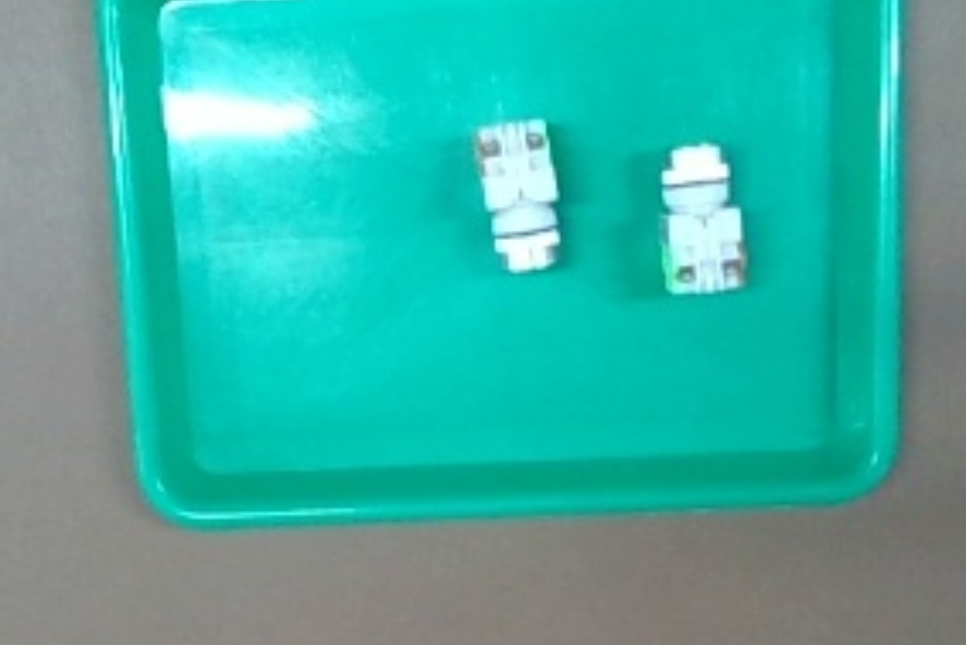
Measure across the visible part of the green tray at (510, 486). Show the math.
True span ~ 33.9 cm
Edges: (115, 237), (903, 202)
Apparent span = sqrt((903 - 115)**2 + (237 - 202)**2) = 789 px
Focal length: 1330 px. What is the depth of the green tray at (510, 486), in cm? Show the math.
Distance = focal length * true span / apparent span = 1330 * 33.9 / 789 = 57.1 cm
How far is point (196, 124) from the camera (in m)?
0.584
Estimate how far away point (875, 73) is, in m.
0.556
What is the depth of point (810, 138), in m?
0.582
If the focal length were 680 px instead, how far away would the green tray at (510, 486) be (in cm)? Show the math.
Distance = focal length * true span / apparent span = 680 * 33.9 / 789 = 29.2 cm
